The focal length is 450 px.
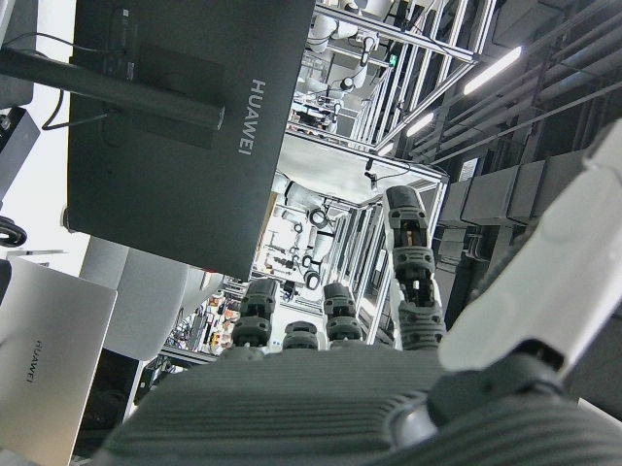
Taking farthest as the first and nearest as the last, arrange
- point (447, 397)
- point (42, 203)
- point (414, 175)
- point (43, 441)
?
point (414, 175), point (42, 203), point (43, 441), point (447, 397)

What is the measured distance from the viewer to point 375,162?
2.220m

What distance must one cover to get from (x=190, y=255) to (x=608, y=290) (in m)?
0.714

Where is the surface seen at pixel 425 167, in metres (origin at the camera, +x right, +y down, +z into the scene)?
(0.559, -0.342, 2.234)

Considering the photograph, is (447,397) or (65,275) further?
(65,275)

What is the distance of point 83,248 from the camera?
1089 mm

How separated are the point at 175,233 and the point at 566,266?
70.3 centimetres

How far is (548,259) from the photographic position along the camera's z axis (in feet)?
0.289

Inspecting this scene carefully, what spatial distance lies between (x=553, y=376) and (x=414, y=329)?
10.5 cm

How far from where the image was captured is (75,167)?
0.708 metres

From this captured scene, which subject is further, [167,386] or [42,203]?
[42,203]

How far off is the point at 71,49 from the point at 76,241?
47.6cm

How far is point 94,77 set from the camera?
56.1 centimetres

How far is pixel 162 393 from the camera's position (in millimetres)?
101

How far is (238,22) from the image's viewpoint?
1.978 feet

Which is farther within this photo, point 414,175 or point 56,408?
point 414,175

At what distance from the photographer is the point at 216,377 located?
0.104 meters

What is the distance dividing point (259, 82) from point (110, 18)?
0.728ft

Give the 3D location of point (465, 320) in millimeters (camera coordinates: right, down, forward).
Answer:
(33, 18, 98)

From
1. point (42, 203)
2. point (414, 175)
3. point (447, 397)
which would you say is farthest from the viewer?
point (414, 175)

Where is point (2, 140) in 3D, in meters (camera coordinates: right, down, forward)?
(-0.460, -0.143, 0.665)

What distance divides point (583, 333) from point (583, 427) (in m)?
0.020

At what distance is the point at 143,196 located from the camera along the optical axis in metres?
0.713
